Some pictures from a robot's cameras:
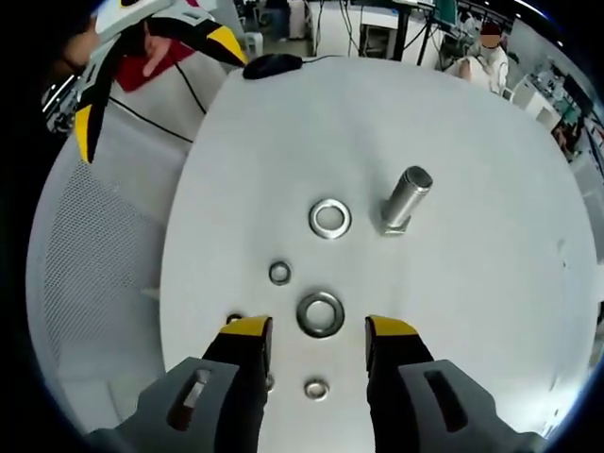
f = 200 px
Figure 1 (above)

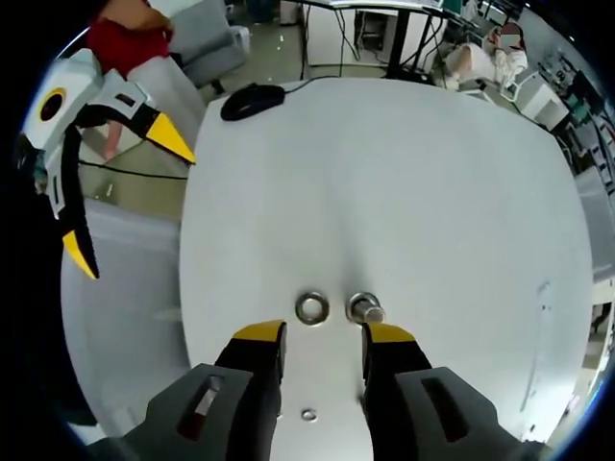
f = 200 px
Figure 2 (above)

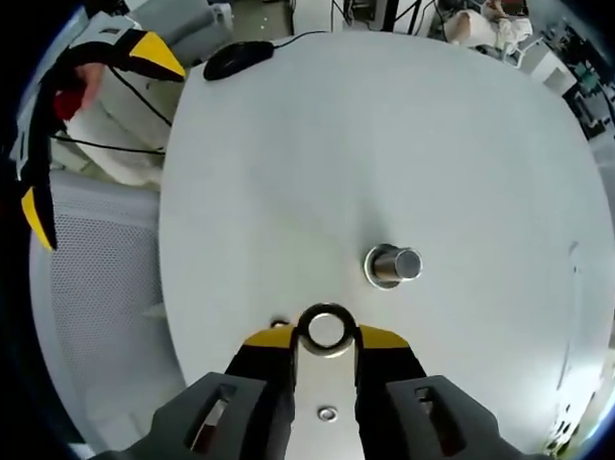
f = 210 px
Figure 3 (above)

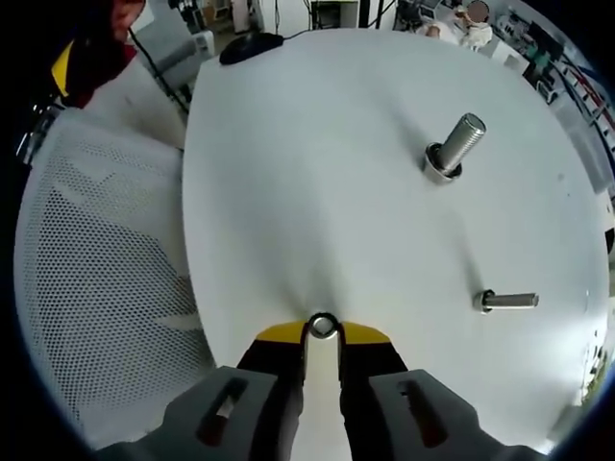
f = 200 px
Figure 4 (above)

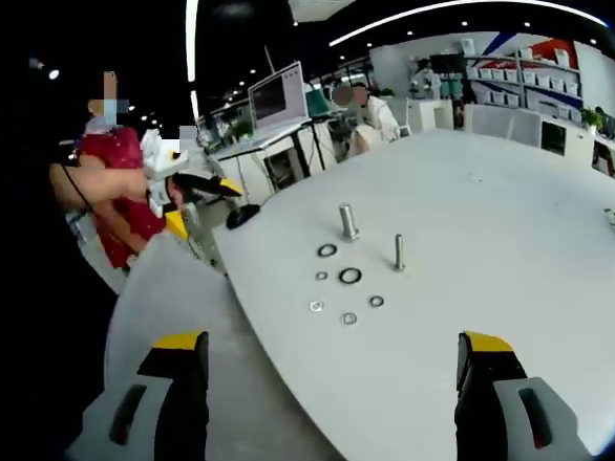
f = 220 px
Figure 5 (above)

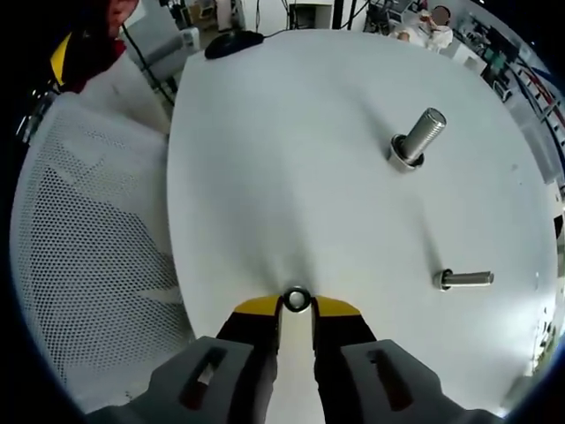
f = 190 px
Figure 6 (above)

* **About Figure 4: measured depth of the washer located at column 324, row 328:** 12.1 centimetres.
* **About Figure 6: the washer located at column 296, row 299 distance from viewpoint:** 12.0 centimetres.
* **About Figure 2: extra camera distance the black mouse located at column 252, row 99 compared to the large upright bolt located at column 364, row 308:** 10.4 centimetres.
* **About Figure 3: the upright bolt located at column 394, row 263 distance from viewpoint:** 10.8 centimetres.
